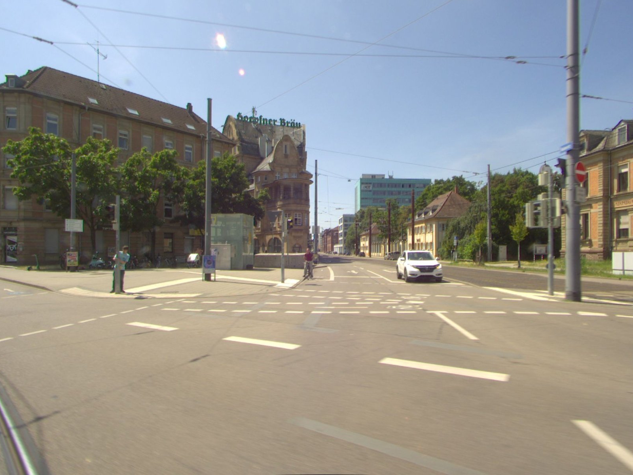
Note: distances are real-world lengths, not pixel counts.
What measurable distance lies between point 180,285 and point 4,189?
29544 millimetres

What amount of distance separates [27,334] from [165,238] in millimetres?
41340

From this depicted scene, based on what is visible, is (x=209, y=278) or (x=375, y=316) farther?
(x=209, y=278)

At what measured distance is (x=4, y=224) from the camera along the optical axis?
3596 centimetres

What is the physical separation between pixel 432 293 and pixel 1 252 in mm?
39015

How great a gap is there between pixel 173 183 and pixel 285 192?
25.4 meters

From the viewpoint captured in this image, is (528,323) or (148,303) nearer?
(528,323)

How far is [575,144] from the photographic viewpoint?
11.1 metres

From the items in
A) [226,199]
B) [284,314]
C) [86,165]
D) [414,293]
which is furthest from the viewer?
[226,199]

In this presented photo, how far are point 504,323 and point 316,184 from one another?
4395 cm

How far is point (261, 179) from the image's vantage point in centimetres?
6544

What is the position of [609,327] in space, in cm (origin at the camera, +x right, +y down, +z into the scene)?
(556, 165, 726)

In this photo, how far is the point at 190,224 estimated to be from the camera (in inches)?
1617

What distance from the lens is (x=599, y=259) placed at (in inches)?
1494

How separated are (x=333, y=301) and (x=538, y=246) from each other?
47.6m

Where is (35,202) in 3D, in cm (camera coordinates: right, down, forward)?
(-2617, -313, 3670)

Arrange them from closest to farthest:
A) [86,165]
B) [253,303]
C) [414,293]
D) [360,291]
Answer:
[253,303]
[414,293]
[360,291]
[86,165]

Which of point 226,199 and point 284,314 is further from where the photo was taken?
point 226,199

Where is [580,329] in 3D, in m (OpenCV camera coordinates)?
(4.89, 1.65, 7.09)

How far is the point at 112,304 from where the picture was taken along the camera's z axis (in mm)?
11770

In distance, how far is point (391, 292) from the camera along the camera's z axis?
14998mm

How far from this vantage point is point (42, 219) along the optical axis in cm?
3705

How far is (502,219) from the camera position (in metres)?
51.3
